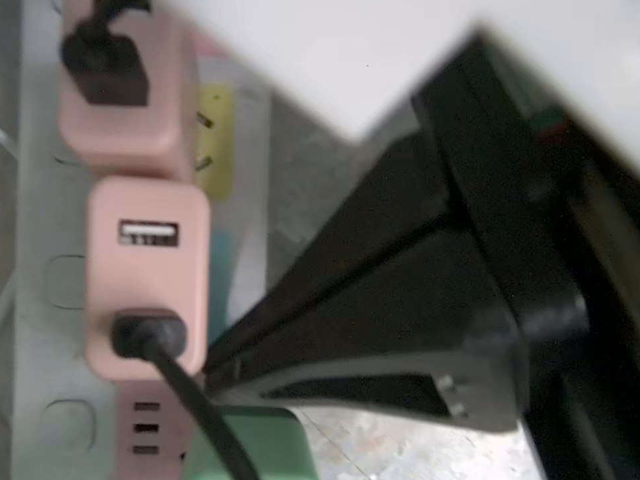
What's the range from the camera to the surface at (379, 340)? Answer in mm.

83

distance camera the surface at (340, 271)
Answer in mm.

93

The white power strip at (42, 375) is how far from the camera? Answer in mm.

129

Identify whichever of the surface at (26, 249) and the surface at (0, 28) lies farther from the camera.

surface at (0, 28)

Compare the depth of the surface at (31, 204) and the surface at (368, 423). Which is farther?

surface at (368, 423)

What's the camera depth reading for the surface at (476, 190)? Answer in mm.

83

